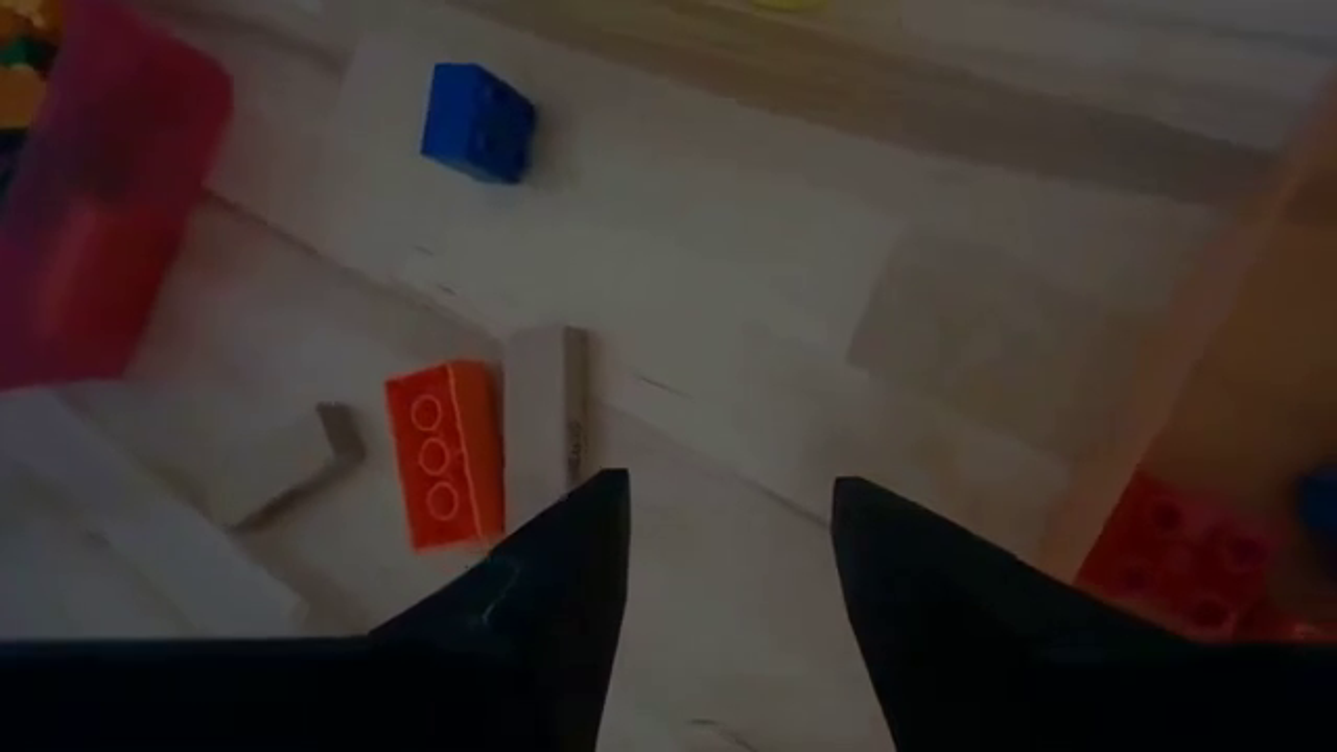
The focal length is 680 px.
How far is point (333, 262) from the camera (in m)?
0.289
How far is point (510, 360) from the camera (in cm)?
23.8
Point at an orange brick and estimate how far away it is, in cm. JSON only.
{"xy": [446, 452], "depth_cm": 23.8}
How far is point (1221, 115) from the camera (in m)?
0.176
